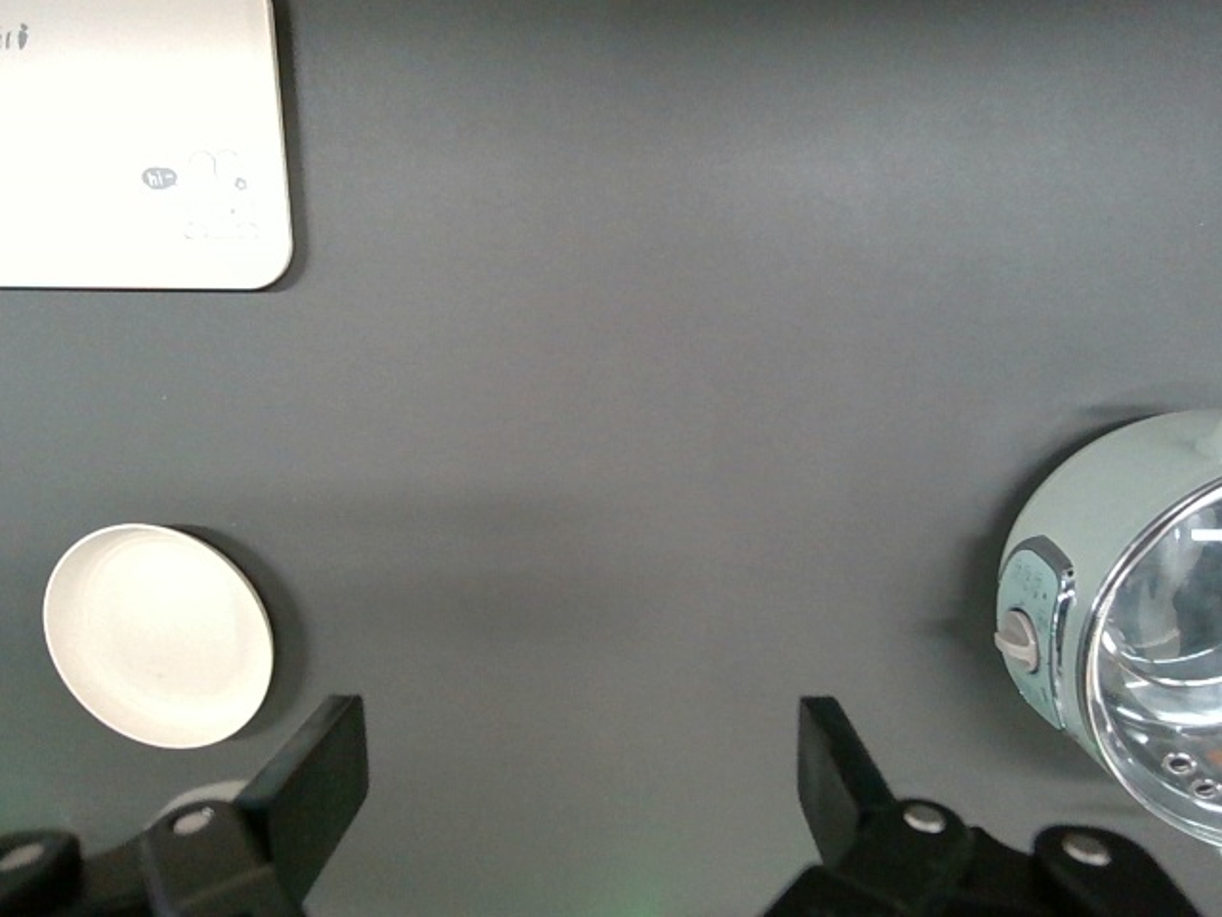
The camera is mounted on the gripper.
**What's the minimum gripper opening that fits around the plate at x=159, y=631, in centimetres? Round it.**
20

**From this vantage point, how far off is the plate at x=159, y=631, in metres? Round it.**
0.62

